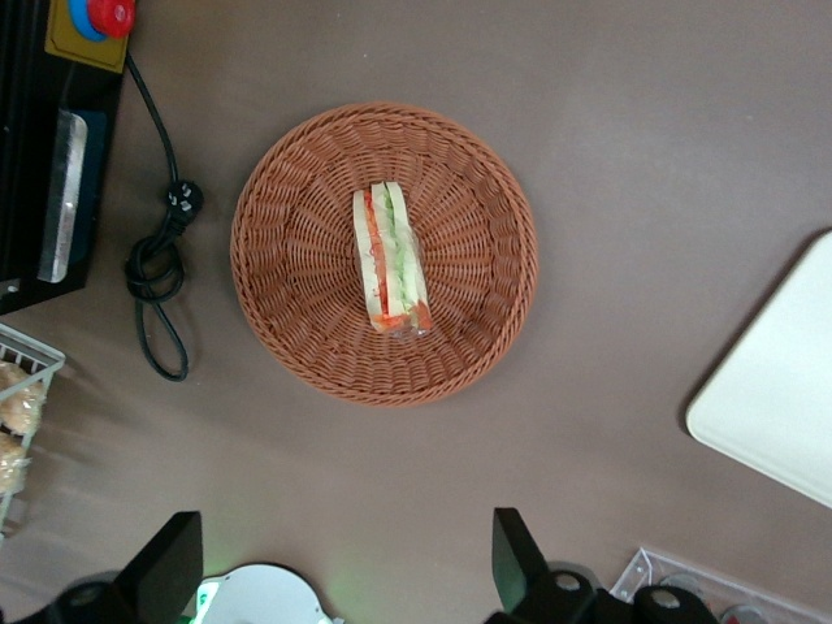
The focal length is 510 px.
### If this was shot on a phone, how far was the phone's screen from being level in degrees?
17

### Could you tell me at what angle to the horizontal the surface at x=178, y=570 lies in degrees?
79

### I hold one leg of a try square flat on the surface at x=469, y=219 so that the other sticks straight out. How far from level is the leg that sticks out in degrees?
83

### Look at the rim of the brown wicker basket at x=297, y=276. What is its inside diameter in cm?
27

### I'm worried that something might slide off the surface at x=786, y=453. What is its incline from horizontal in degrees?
0

